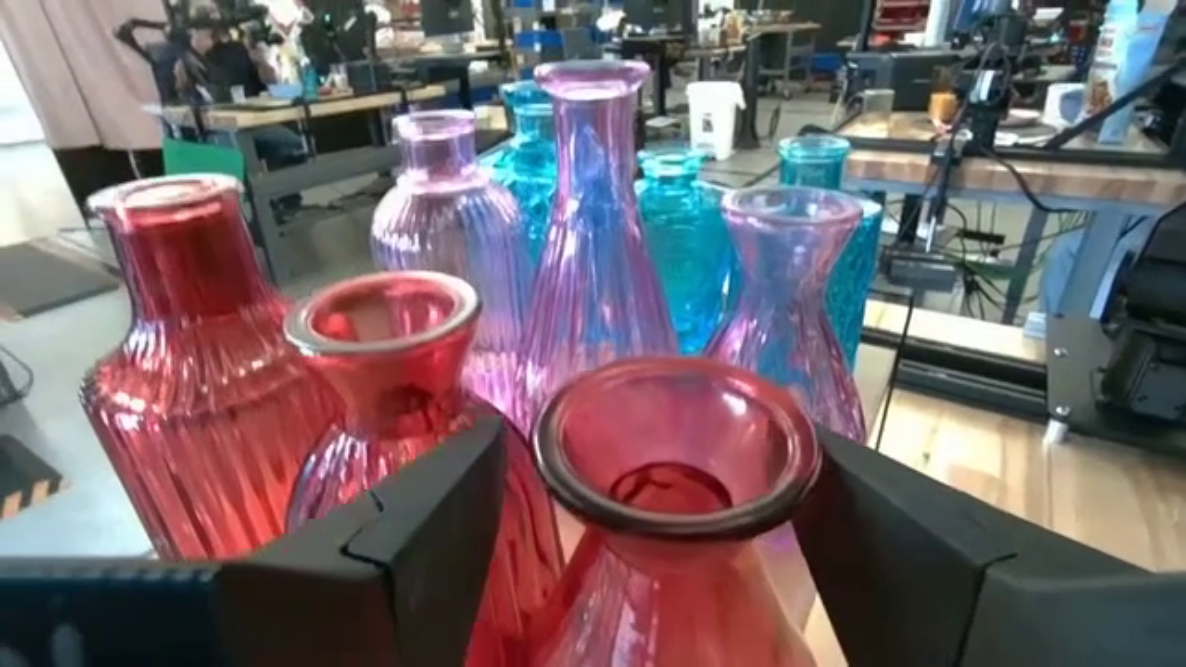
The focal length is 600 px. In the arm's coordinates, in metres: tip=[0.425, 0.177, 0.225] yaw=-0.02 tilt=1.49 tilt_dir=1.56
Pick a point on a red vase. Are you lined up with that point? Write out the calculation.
Red vase: at (367, 354)
Going straight down, the gripper lands at: (652, 443)
Offset right in the image ≈ -0.046 m
Offset up in the image ≈ -0.004 m
Image right, in the arm's axes = (cos(yaw), sin(yaw)) = (cos(-0.02), sin(-0.02)) = (1.000, -0.020)
Image up, in the arm's axes = (-sin(yaw), cos(yaw)) = (0.020, 1.000)
Move = offset right · image right + offset up · image up = -0.046 · (1.000, -0.020) + (-0.004) · (0.020, 1.000) = (-0.046, -0.003) m
Target = tip + move = (0.425, 0.177) + (-0.046, -0.003) = (0.379, 0.174) m
Length of the move = √((-0.046)² + (-0.003)²) = 0.046 m
Lined up (within 0.02 m)? 0.046 ≥ 0.02, so no
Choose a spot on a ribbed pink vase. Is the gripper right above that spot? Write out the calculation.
Ribbed pink vase: at (447, 228)
Going straight down, the gripper lands at: (652, 443)
Offset right in the image ≈ -0.063 m
Offset up in the image ≈ 0.122 m
Image right, in the arm's axes = (cos(yaw), sin(yaw)) = (cos(-0.02), sin(-0.02)) = (1.000, -0.020)
Image up, in the arm's axes = (-sin(yaw), cos(yaw)) = (0.020, 1.000)
Move = offset right · image right + offset up · image up = -0.063 · (1.000, -0.020) + 0.122 · (0.020, 1.000) = (-0.061, 0.123) m
Target = tip + move = (0.425, 0.177) + (-0.061, 0.123) = (0.364, 0.300) m
Length of the move = √((-0.061)² + 0.123²) = 0.137 m
Lined up (within 0.02 m)? 0.137 ≥ 0.02, so no
